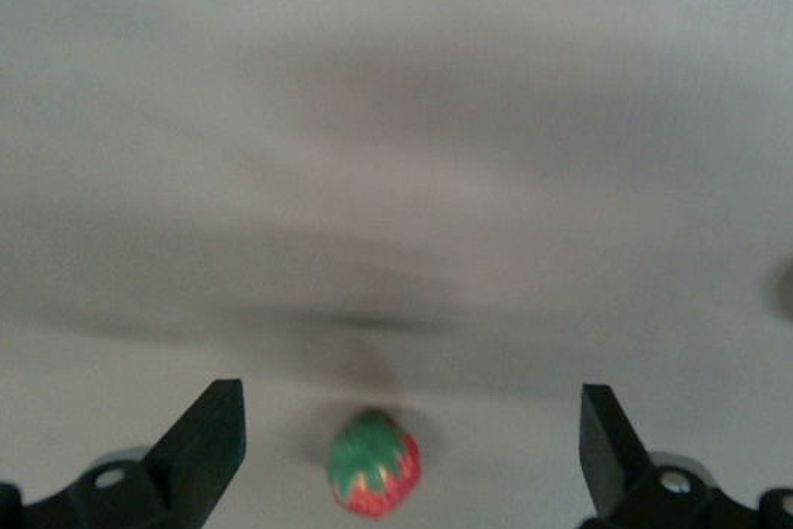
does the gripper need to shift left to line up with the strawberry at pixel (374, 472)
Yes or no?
Yes
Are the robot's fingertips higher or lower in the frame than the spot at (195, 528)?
Higher
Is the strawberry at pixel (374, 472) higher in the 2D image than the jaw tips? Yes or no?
No
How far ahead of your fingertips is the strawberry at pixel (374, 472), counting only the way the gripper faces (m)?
Approx. 0.020 m
